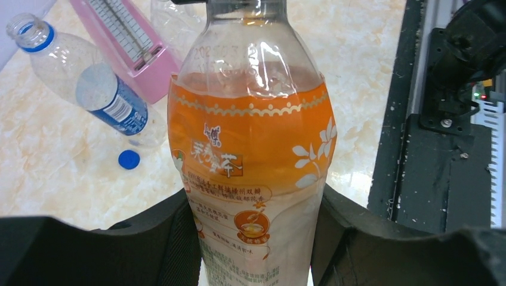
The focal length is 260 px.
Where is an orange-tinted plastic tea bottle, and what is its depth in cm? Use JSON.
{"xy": [250, 149], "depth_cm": 7.3}
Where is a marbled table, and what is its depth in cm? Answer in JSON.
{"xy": [60, 179], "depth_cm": 40.8}
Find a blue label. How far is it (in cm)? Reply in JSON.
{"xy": [102, 96], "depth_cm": 27.7}
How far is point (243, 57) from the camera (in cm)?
7.6
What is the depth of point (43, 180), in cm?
40.9
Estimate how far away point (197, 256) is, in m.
0.11
